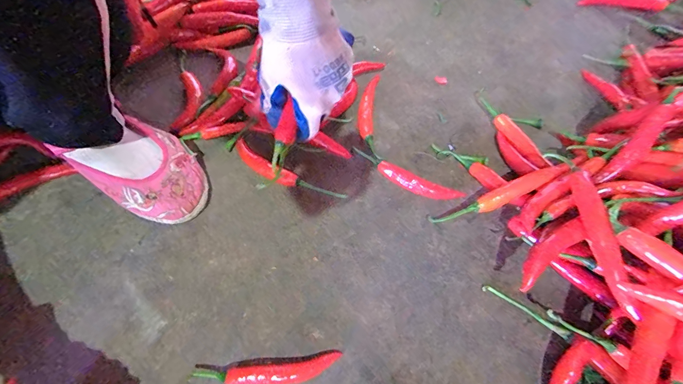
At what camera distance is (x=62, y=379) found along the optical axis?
322 millimetres

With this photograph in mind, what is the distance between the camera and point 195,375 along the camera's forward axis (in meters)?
0.32

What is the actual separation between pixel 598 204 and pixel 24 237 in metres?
0.58

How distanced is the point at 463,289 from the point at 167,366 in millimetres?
297

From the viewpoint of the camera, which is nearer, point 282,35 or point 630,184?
point 282,35

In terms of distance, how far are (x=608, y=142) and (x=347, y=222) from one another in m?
0.30

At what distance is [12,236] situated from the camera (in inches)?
15.18

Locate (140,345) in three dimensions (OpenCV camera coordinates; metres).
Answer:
(-0.193, 0.147, 0.340)

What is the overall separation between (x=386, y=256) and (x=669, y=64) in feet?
1.48

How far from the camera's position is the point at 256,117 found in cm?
43.8

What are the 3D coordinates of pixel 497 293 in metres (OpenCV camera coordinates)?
(0.160, 0.104, 0.360)

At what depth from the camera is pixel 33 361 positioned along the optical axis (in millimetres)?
328

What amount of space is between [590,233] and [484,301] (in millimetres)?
115

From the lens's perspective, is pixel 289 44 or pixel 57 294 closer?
pixel 289 44

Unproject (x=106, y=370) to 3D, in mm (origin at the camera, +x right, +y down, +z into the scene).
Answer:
(-217, 165, 329)

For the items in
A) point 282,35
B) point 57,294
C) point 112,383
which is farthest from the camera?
point 57,294

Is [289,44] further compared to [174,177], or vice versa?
[174,177]

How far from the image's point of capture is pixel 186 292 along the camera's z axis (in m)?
0.36

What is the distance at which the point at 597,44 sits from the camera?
1.733 feet

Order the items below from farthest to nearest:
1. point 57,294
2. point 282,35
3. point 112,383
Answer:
1. point 57,294
2. point 112,383
3. point 282,35

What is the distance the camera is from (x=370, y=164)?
0.43m

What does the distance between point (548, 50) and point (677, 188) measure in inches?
12.00

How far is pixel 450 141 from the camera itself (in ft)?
1.46
